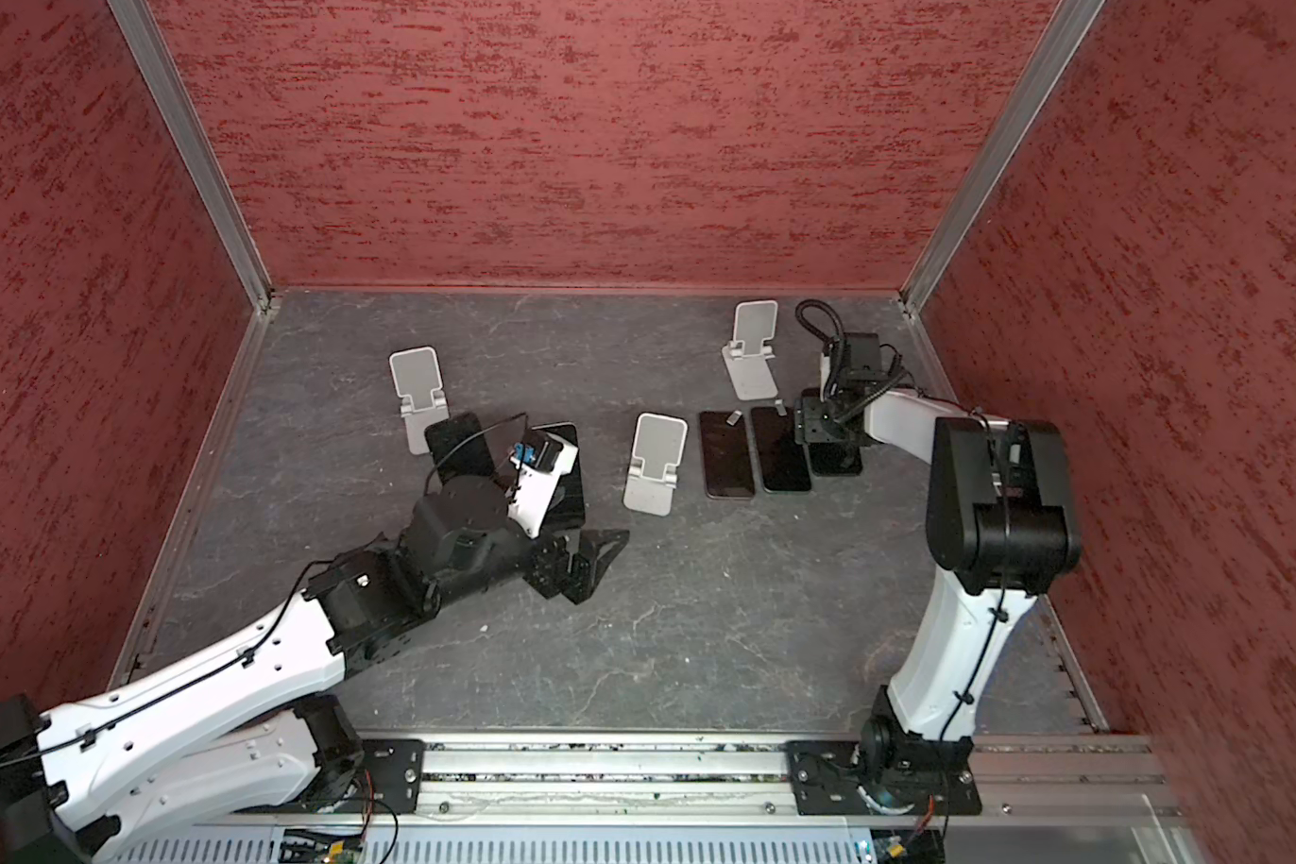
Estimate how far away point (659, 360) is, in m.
1.14
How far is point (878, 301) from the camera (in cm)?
122.9
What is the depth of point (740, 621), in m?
0.87
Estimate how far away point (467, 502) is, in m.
0.54
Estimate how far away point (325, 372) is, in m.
1.12
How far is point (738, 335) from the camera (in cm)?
107.4
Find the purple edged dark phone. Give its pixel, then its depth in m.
(726, 463), 1.008 m
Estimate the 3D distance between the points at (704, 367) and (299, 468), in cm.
65.1
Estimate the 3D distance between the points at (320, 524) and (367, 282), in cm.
48.8
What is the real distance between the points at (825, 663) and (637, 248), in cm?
69.1
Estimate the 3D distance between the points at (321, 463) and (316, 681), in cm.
54.3
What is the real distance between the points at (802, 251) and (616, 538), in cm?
74.1
